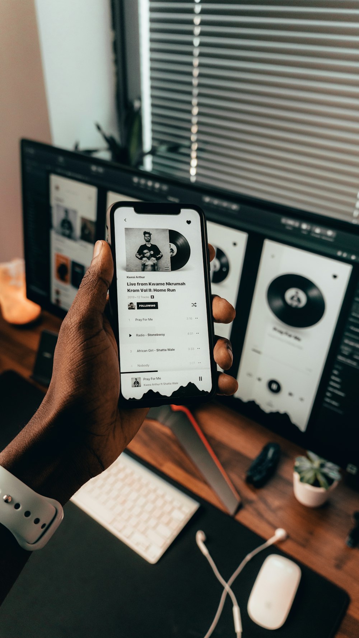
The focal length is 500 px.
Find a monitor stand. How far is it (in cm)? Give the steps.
Pixel: (199, 451)
Edge pixels: (165, 405), (238, 507)
Span in pixels = √((238 - 165)² + (507 - 405)²) = 125 px
Real span ≈ 21.5 cm
Depth = focal length × real span / span in pixels = 500 × 21.5 / 125 = 86.0 cm
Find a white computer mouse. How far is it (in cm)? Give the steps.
Pixel: (273, 591)
Edge pixels: (262, 626), (283, 556)
Span in pixels = √((283 - 262)² + (626 - 556)²) = 73 px
Real span ≈ 9.7 cm
Depth = focal length × real span / span in pixels = 500 × 9.7 / 73 = 66.4 cm
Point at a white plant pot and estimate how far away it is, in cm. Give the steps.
Pixel: (310, 492)
Edge pixels: (293, 488), (327, 496)
Span in pixels = √((327 - 293)² + (496 - 488)²) = 35 px
Real span ≈ 5.5 cm
Depth = focal length × real span / span in pixels = 500 × 5.5 / 35 = 78.6 cm
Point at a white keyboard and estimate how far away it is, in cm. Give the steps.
Pixel: (136, 507)
Edge pixels: (89, 482), (179, 530)
Span in pixels = √((179 - 89)² + (530 - 482)²) = 102 px
Real span ≈ 15.7 cm
Depth = focal length × real span / span in pixels = 500 × 15.7 / 102 = 77.0 cm
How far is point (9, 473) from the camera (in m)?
0.559
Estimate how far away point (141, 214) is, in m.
0.630
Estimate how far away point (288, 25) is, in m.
0.932
